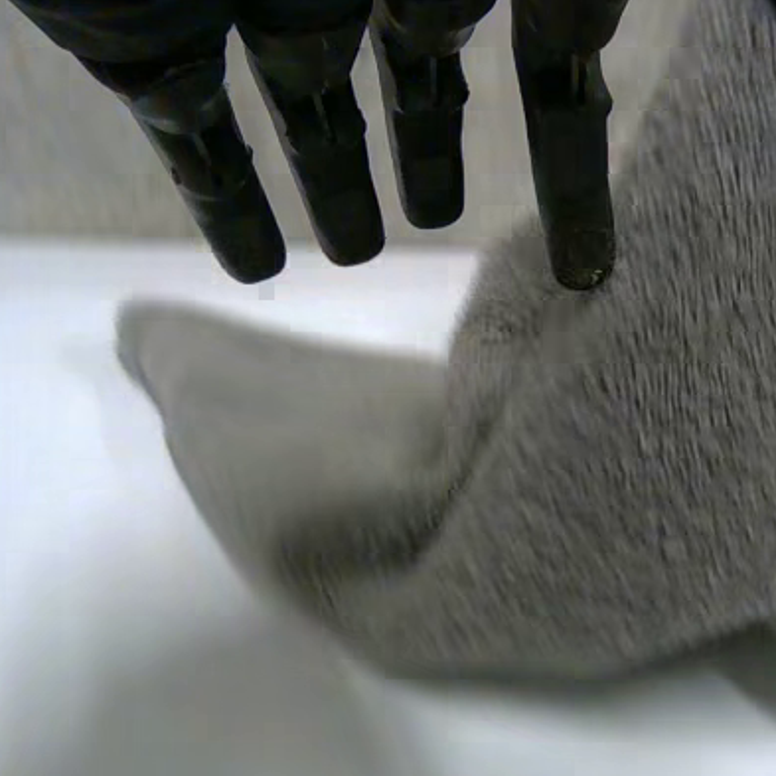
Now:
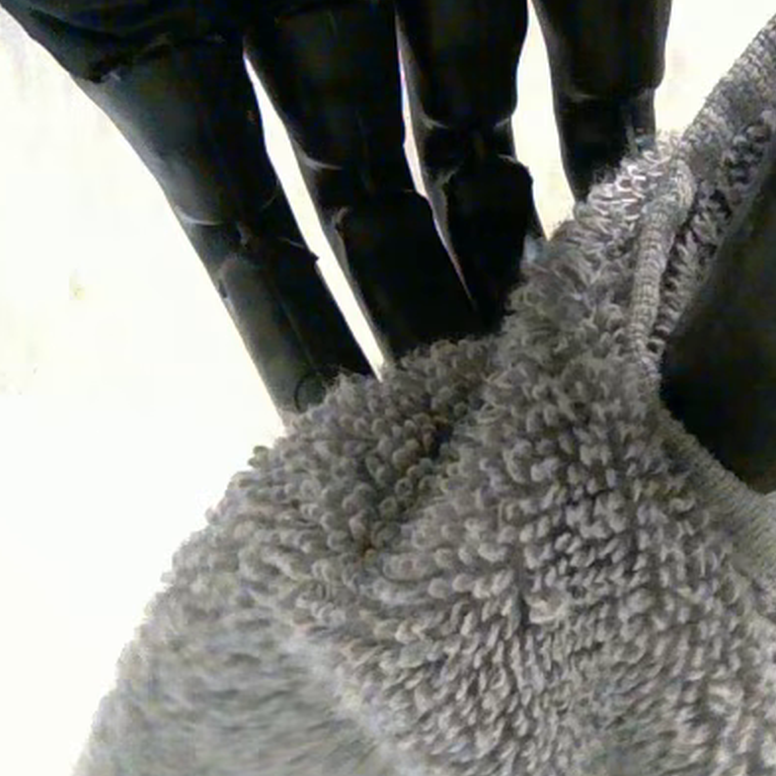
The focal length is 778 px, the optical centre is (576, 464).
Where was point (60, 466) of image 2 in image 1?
out of view
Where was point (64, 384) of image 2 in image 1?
out of view
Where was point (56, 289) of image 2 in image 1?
out of view
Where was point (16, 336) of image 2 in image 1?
out of view
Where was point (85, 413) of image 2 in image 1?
out of view
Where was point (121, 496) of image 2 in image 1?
out of view
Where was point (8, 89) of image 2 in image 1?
out of view
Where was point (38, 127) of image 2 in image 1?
out of view
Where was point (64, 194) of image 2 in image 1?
out of view
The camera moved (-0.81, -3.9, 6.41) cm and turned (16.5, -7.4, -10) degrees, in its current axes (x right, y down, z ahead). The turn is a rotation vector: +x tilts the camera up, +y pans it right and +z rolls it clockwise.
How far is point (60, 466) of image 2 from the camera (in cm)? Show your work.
In image 1: out of view, so can't triangulate
Depth by eye ≈ 49.4 cm
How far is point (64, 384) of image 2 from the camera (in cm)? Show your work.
In image 1: out of view, so can't triangulate
Depth by eye ≈ 57.3 cm
